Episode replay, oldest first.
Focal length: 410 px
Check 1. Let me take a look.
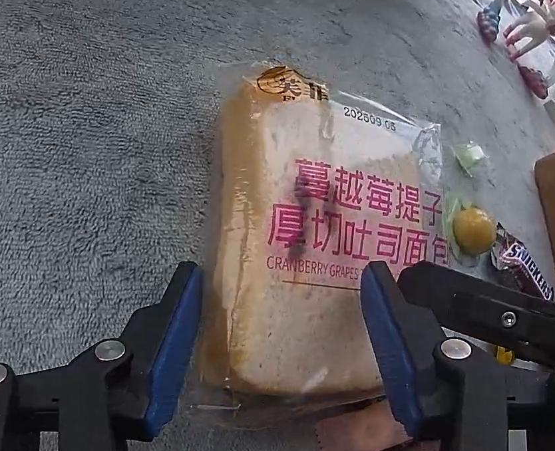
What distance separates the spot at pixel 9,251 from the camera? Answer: ~10.4 cm
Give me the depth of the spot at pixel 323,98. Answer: ~14.0 cm
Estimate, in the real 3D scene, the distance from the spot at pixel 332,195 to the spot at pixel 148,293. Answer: ~6.7 cm
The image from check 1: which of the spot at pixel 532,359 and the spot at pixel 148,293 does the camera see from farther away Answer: the spot at pixel 148,293
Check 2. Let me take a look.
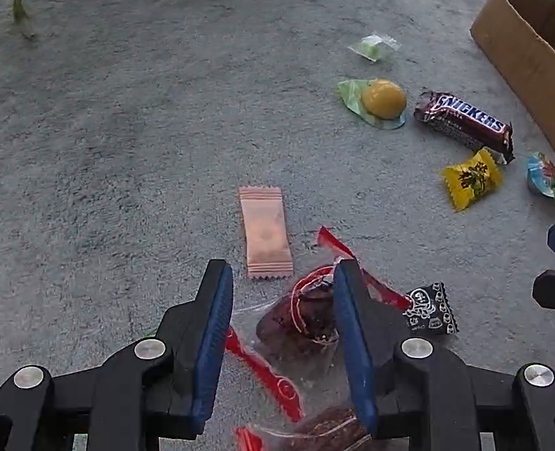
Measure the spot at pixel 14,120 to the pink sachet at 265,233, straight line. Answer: ~16.6 cm
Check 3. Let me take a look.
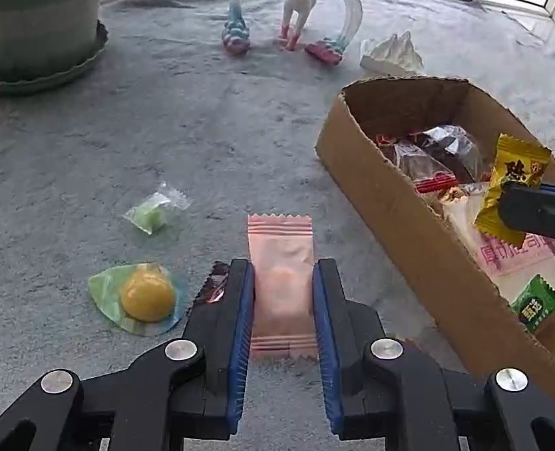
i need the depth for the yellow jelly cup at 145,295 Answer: ~19.6 cm
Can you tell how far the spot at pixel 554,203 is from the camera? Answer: ~13.7 cm
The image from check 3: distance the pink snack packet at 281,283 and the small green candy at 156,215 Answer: ~13.5 cm
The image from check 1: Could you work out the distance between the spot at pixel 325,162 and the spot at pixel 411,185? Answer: ~3.7 cm
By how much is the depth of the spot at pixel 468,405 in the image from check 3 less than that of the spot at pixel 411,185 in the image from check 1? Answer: 7.5 cm
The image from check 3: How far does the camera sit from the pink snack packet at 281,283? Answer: ~12.6 cm
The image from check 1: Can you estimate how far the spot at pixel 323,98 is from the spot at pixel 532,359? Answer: ~11.2 cm
